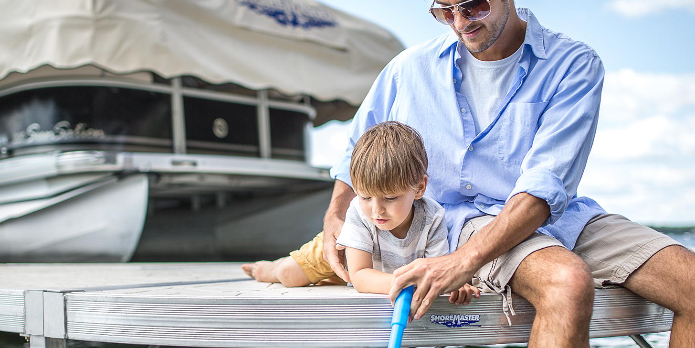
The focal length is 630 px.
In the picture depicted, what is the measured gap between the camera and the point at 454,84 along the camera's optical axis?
1798 millimetres

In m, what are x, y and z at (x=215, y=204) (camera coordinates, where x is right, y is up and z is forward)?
(-1.24, -0.29, 5.88)

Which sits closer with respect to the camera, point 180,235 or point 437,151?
point 437,151

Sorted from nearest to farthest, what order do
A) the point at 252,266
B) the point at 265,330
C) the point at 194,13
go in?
the point at 265,330 → the point at 252,266 → the point at 194,13

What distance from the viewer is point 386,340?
142cm

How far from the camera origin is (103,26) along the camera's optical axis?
14.0 ft

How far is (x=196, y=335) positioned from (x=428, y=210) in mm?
638

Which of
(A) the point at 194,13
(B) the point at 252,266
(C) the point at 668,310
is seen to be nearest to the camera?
(C) the point at 668,310

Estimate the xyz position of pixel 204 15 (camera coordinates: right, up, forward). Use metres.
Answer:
(-1.11, 1.22, 4.83)

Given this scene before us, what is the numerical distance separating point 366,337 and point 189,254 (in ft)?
15.2

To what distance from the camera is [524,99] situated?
173cm

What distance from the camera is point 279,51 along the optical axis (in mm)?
5237

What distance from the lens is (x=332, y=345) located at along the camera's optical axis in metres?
1.43

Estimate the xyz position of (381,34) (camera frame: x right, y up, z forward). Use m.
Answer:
(0.34, 1.39, 6.30)

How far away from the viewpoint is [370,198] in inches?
57.7

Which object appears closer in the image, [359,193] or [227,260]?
[359,193]

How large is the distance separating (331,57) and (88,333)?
4.41m

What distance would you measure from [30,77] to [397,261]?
14.1ft

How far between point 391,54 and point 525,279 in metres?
5.06

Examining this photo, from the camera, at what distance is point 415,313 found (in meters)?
1.37

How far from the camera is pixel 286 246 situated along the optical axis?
18.9 ft

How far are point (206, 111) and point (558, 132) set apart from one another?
4.03 metres

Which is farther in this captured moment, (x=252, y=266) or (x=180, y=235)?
(x=180, y=235)
